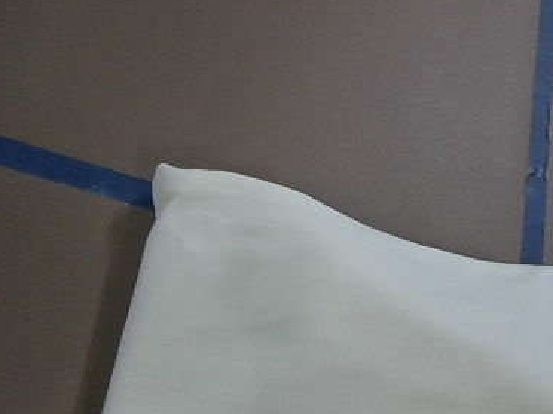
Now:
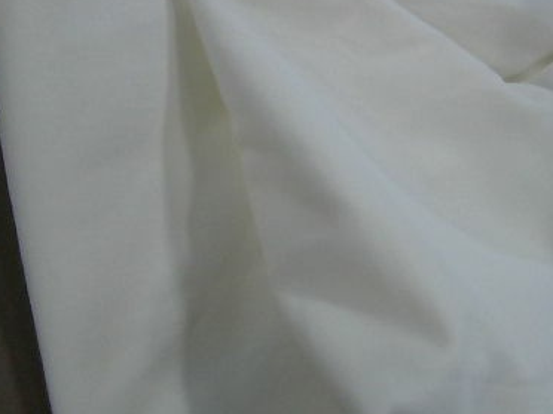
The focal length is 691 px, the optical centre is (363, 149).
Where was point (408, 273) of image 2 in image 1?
out of view
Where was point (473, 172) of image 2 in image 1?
out of view
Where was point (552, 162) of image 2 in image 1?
out of view
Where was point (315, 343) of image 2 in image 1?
out of view
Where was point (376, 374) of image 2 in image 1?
out of view
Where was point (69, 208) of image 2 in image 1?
out of view
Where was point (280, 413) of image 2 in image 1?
out of view
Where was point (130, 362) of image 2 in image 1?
out of view
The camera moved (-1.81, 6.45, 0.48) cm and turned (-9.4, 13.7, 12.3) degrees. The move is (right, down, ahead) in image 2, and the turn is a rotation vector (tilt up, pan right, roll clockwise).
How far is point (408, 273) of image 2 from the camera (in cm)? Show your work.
In image 1: out of view, so can't triangulate
Depth by eye ≈ 16.9 cm
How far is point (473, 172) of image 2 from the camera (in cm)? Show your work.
In image 1: out of view, so can't triangulate
Depth by eye ≈ 24.9 cm
